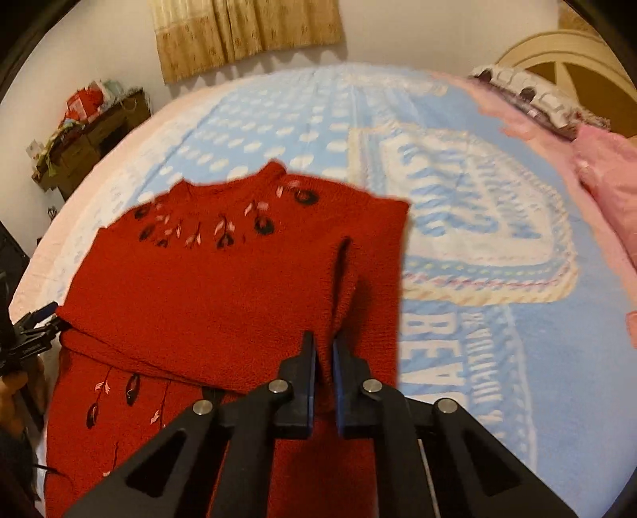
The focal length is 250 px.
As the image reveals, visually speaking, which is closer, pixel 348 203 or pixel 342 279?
pixel 342 279

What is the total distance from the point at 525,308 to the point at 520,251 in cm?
6.7

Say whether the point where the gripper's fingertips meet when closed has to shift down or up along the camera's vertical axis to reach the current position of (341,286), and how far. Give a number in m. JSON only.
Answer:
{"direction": "up", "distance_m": 0.029}

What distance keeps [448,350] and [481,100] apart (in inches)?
29.98

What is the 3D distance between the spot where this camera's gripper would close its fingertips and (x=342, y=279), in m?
0.044

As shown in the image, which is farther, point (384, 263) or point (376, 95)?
point (376, 95)

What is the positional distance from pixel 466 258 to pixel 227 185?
0.277 m

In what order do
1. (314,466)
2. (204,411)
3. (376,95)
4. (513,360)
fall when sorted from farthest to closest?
(376,95)
(513,360)
(314,466)
(204,411)

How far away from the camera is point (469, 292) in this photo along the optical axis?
0.557ft

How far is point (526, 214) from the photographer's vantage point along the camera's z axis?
209 mm

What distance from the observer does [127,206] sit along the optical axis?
0.311 metres

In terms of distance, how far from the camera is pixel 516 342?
5.29 inches

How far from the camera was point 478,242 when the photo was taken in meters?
0.195

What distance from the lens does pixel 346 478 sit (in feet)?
0.314

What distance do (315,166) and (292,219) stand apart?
9.7cm

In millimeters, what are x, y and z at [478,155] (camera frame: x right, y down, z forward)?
(238, -180, 280)

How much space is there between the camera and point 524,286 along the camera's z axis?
161mm

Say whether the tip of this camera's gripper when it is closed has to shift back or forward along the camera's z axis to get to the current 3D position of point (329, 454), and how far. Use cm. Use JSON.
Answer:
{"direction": "back", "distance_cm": 2.5}

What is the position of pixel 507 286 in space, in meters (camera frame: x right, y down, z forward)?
(0.159, 0.010, 0.165)

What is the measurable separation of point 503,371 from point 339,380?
0.129m

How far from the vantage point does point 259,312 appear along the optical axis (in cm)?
15.7

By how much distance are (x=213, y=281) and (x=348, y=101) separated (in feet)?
1.525

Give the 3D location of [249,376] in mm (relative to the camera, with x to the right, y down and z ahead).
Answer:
(-42, 60, 131)

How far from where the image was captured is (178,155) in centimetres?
38.1

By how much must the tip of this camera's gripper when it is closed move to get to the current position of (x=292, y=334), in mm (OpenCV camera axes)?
(-19, 0, 16)

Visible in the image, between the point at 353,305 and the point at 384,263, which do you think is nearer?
the point at 353,305

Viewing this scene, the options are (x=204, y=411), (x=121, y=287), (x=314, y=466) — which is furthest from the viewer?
(x=121, y=287)
